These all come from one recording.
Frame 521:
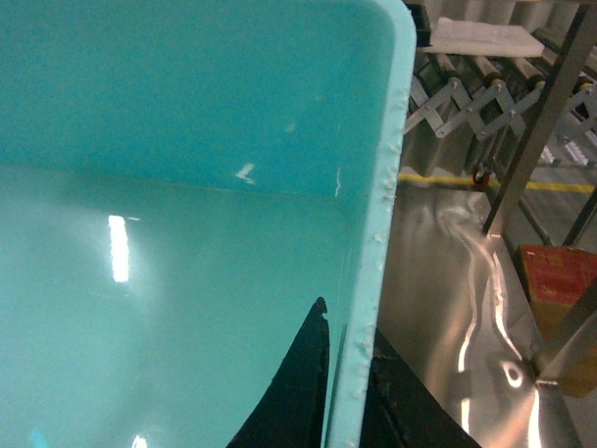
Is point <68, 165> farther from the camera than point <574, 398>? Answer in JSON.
{"value": false}
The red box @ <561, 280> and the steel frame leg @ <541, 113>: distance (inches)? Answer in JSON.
{"value_in": 18.0}
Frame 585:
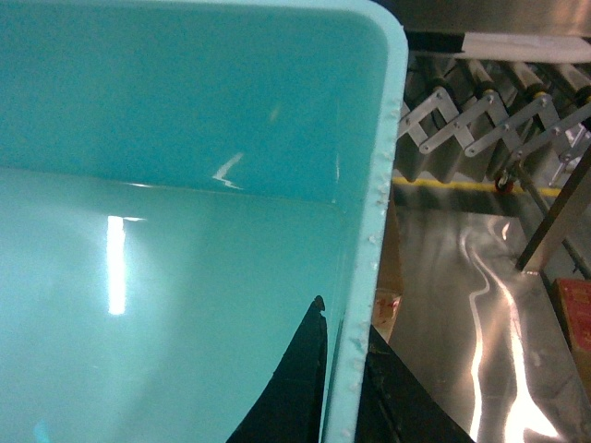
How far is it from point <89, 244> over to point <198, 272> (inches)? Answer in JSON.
{"value_in": 2.0}
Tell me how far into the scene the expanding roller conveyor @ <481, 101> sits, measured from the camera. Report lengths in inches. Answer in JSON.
{"value_in": 33.2}
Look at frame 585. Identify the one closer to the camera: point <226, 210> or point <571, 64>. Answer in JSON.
{"value": "point <226, 210>"}
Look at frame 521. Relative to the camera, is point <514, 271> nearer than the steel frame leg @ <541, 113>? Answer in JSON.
{"value": false}
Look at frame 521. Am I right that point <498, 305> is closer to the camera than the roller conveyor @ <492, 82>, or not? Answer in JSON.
{"value": true}
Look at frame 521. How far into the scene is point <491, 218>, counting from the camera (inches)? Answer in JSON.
{"value_in": 39.4}
